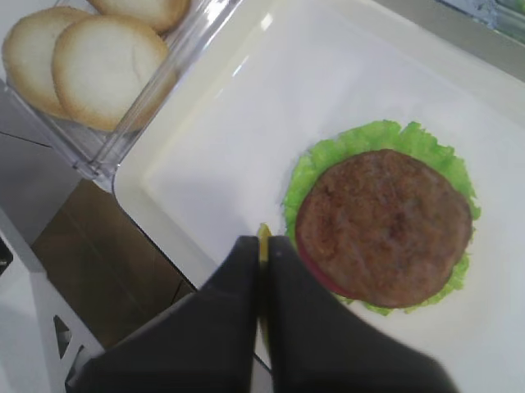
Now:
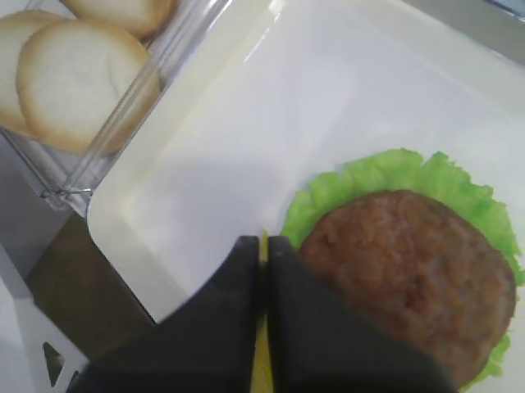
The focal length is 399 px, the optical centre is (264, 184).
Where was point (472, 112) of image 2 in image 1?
[438, 92]
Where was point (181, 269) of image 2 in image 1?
[198, 230]
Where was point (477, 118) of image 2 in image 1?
[442, 96]
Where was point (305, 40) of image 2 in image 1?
[302, 35]
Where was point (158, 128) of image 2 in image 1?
[176, 110]
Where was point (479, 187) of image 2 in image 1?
[444, 148]
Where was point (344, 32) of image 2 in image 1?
[334, 28]
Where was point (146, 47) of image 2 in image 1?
[163, 40]
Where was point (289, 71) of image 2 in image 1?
[289, 61]
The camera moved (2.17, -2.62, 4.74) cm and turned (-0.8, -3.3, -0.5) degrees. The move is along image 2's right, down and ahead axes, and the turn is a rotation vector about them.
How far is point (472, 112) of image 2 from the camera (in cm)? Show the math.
In image 1: (438, 92)
Lens distortion: small
Corrected for the turn = (438, 92) rotated by (0.8, 3.3, 0.5) degrees = (468, 85)
Parallax in y = 85 - 112 = -27 px
Pixels from centre = 85 - 184 = -99 px
Depth = (focal length * move down - pixels from centre * move ahead) / parallax = (399 * (-2.62) - (-99) * 4.74) / (-27) = (-1045.38 - (-469.26)) / (-27) = -576.12 / (-27) = 21.3 cm
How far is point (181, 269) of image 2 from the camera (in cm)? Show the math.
In image 1: (198, 230)
Lens distortion: small
Corrected for the turn = (198, 230) rotated by (0.8, 3.3, 0.5) degrees = (221, 224)
Parallax in y = 224 - 269 = -45 px
Pixels from centre = 224 - 184 = 40 px
Depth = (focal length * move down - pixels from centre * move ahead) / parallax = (399 * (-2.62) - 40 * 4.74) / (-45) = (-1045.38 - 189.6) / (-45) = -1234.98 / (-45) = 27.4 cm
